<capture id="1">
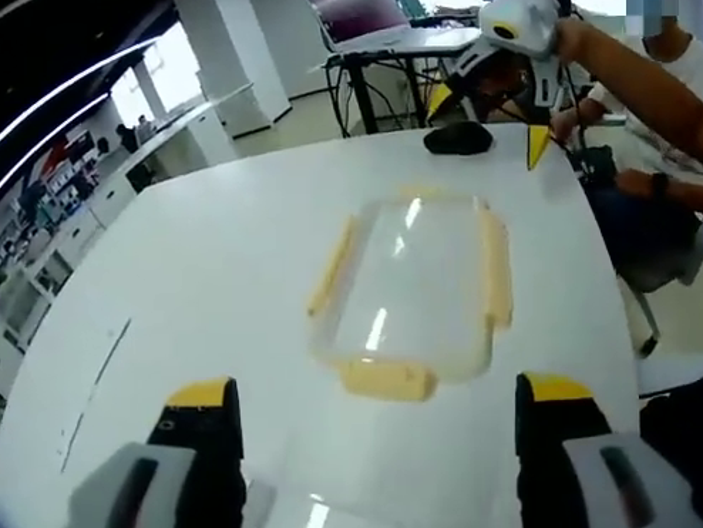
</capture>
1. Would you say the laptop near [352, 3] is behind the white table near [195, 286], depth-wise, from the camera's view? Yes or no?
Yes
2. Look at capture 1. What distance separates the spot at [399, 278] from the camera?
26.3 centimeters
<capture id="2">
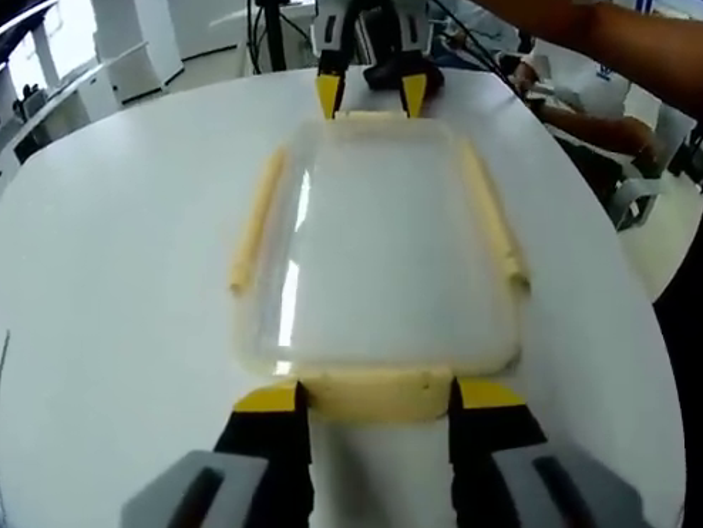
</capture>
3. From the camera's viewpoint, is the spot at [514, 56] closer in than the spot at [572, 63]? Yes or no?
No
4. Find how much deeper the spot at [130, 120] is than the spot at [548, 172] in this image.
14.4 centimeters
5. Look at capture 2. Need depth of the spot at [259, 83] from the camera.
35.5 centimeters
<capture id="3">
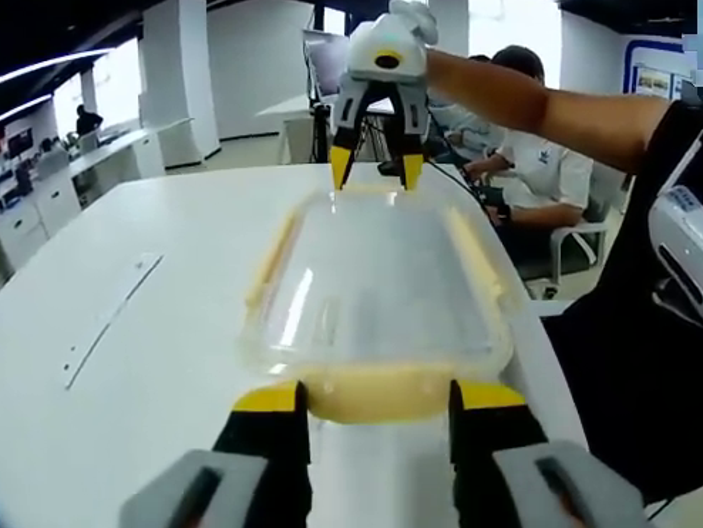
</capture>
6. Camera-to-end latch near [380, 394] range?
11.0 centimeters
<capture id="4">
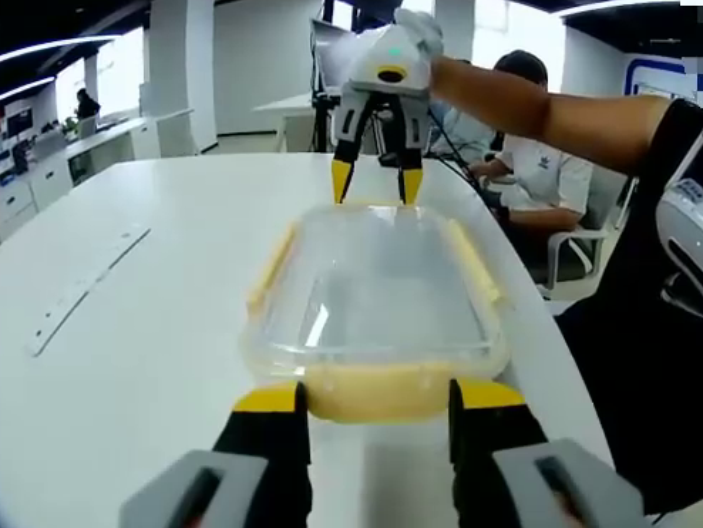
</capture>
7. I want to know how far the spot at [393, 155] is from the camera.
66.0 centimeters
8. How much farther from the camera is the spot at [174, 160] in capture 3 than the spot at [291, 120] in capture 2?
322.1 centimeters
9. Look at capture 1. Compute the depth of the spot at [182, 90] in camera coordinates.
382.0 centimeters
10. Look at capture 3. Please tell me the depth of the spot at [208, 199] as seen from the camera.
63.7 centimeters
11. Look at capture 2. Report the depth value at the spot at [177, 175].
23.7 centimeters
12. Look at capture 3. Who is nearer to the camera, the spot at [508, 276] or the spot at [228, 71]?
The spot at [508, 276]
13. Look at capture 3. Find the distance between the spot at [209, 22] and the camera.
322.0 centimeters
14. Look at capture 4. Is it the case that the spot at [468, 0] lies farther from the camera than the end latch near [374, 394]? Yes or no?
Yes
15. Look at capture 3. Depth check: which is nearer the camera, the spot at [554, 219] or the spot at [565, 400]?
The spot at [565, 400]
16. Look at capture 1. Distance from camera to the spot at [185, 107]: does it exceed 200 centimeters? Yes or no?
Yes
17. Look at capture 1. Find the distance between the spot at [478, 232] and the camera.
26.7 centimeters
